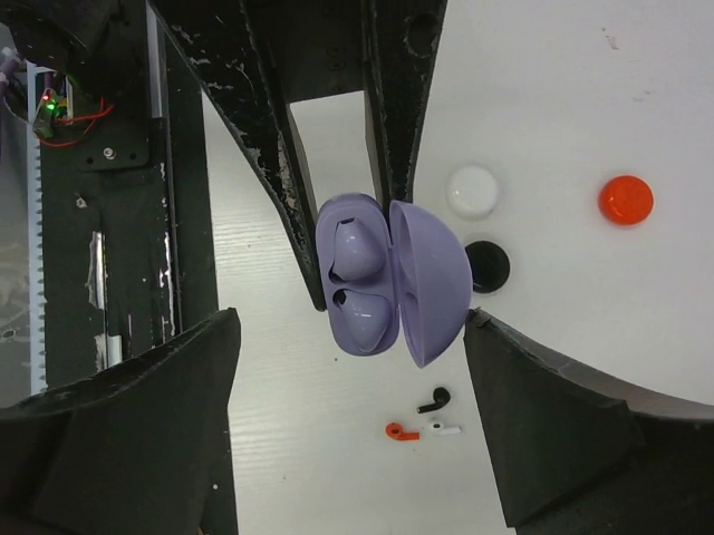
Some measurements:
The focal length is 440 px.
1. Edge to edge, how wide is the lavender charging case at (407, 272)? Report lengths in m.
About 0.042 m.
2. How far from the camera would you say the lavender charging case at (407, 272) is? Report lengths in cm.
About 11.6 cm.
